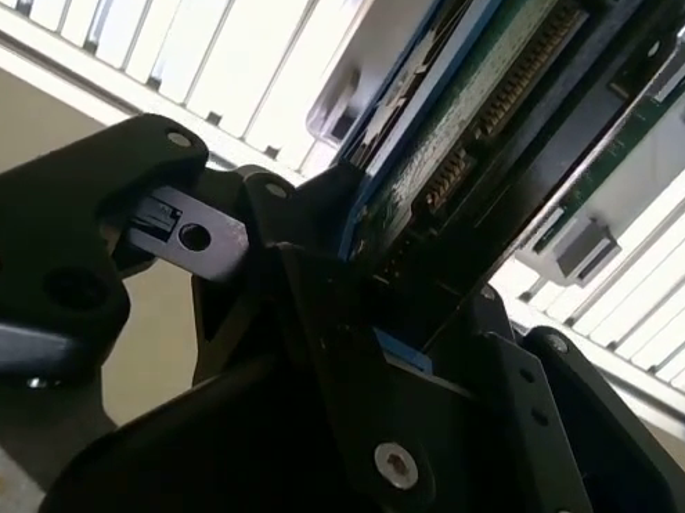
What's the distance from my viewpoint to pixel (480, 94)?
10.4 centimetres
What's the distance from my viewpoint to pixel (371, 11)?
28.6 centimetres
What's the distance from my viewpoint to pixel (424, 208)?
11.0 centimetres
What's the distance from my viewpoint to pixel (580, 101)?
9.4 centimetres
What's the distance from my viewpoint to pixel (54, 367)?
6.7 centimetres
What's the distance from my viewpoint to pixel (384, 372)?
8.1 centimetres
